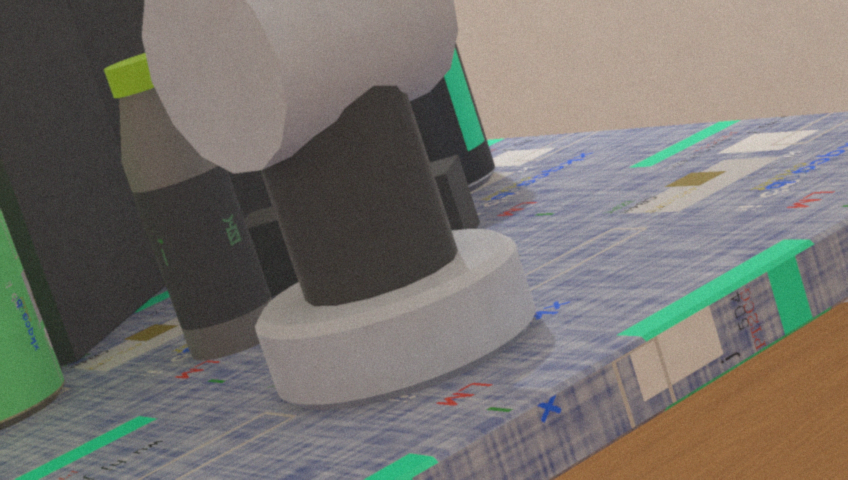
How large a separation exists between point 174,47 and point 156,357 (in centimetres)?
22.1

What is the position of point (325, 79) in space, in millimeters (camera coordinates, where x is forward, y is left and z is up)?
(719, 36, 58)

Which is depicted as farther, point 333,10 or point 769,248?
point 769,248

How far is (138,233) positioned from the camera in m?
1.05

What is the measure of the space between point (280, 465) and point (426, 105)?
0.37 metres

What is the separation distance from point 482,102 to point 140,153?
2.91m

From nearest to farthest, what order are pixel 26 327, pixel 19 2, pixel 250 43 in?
1. pixel 250 43
2. pixel 26 327
3. pixel 19 2

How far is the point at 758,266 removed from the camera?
75.6 cm

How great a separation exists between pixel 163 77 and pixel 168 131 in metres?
0.11

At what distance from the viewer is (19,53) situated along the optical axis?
0.97 m

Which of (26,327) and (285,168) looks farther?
(26,327)

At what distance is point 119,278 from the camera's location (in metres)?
1.01

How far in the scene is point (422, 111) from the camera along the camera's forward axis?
103.8cm

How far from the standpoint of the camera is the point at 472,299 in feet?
2.43

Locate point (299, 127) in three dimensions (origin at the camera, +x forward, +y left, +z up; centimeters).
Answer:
(72.2, 4.5, 4.1)

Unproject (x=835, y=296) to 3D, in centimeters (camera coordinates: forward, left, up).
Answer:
(77.6, -16.1, -2.2)

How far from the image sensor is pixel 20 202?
940 millimetres

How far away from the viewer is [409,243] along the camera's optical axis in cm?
75.2

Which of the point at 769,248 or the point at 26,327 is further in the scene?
the point at 26,327

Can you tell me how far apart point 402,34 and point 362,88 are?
1.02 inches

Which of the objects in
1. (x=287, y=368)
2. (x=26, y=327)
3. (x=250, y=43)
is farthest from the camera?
(x=26, y=327)

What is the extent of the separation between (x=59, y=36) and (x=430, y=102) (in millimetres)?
194

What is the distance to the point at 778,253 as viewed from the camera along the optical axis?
30.11 inches
